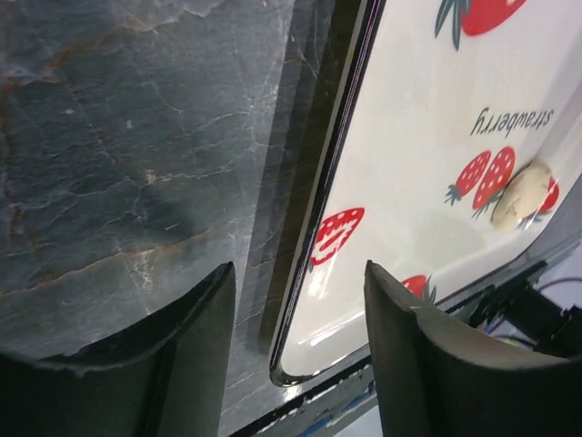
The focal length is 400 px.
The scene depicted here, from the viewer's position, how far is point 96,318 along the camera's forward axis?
14.2 centimetres

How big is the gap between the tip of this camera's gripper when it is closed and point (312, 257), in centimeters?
4.6

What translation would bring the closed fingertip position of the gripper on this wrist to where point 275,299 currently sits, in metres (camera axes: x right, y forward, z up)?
(-0.012, 0.057, -0.023)

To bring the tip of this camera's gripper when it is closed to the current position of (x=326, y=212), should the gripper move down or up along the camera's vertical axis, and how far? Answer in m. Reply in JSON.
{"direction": "up", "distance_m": 0.022}

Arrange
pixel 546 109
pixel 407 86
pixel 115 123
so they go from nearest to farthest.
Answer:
1. pixel 115 123
2. pixel 407 86
3. pixel 546 109

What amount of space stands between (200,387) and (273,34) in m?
0.100

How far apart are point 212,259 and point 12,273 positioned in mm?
66

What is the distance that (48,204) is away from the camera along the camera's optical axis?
4.32 inches

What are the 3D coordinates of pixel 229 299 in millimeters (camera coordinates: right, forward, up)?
(-19, 123, -25)

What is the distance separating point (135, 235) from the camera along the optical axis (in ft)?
0.433

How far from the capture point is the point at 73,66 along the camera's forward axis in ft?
0.310

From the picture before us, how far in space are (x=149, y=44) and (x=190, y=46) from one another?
0.43 inches

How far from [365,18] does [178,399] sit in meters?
0.124

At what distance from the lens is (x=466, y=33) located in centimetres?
17.0

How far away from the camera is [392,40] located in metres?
0.146

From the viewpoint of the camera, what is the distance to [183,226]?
5.60 inches

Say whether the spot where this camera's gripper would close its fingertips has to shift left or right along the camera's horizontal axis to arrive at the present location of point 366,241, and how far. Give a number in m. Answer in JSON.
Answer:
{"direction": "right", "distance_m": 0.039}

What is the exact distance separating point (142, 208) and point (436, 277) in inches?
10.75

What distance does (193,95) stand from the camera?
11.6cm

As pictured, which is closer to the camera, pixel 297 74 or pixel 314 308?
pixel 297 74

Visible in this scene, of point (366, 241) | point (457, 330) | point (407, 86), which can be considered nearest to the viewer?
point (457, 330)

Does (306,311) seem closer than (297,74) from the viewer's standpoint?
No

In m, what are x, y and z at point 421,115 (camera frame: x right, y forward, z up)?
(0.062, 0.185, 0.049)

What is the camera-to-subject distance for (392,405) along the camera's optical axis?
0.307 feet

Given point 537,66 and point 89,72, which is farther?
point 537,66

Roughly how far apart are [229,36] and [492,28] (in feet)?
0.443

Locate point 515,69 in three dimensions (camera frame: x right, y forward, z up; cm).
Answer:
(12.5, 21.3, 8.3)
